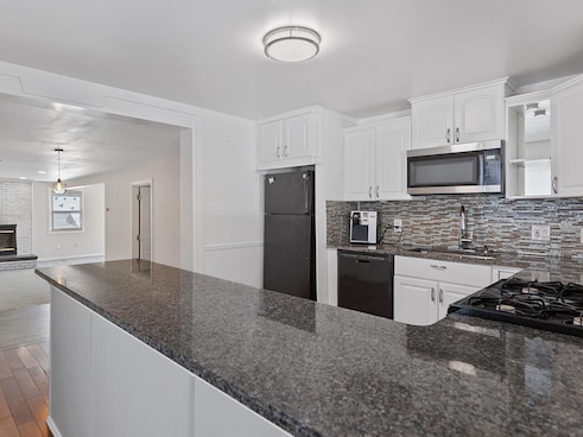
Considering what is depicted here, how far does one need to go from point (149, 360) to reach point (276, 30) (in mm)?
1816

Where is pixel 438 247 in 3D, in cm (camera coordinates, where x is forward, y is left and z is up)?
(355, -138, -27)

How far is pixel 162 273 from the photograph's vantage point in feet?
6.37

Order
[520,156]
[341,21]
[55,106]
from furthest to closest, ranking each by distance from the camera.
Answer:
[520,156] → [55,106] → [341,21]

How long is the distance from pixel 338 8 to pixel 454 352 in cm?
171

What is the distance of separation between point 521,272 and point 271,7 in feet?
6.72

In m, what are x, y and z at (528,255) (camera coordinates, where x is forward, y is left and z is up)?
(3.11, -1.91, -0.30)

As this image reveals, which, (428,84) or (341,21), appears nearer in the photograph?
(341,21)

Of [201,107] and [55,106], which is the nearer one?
[55,106]

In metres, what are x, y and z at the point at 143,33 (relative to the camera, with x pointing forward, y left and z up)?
(2.04, 0.88, 1.09)

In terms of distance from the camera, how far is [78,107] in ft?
8.87

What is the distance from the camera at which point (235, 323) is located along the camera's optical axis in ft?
3.60

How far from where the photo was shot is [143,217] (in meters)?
7.26

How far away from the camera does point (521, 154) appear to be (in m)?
3.12

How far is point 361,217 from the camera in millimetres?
3819

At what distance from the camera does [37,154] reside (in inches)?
220

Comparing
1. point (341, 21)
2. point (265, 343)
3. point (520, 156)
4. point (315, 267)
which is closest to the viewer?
point (265, 343)

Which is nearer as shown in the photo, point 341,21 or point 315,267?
point 341,21

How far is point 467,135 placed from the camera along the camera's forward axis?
10.3 feet

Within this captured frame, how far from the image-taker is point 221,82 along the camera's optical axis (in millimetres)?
2863

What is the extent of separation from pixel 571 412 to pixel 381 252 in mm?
2667

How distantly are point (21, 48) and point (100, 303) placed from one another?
190cm

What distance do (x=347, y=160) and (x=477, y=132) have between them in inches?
50.1
